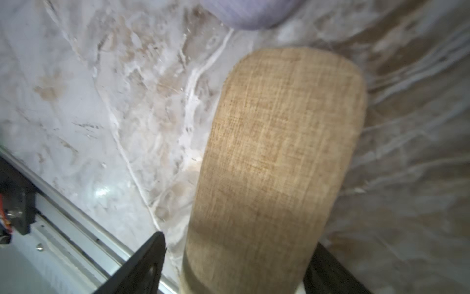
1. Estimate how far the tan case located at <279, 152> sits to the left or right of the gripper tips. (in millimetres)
right by 19
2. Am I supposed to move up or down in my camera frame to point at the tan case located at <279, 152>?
up
